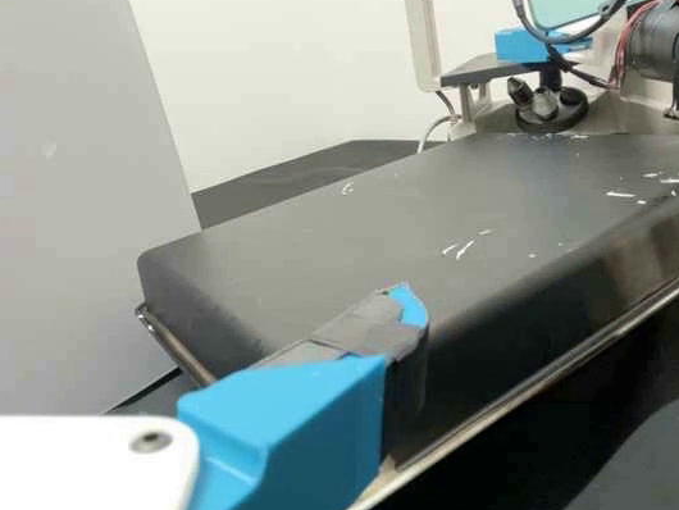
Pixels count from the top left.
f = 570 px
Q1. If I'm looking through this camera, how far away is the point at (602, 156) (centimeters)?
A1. 41.5 cm

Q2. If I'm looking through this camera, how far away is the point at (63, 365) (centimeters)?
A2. 41.7 cm

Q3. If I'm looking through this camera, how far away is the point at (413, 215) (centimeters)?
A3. 37.4 cm

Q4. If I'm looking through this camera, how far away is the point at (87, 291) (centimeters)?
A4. 42.0 cm

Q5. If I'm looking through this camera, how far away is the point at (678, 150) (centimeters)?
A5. 39.6 cm

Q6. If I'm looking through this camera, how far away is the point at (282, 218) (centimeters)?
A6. 42.4 cm

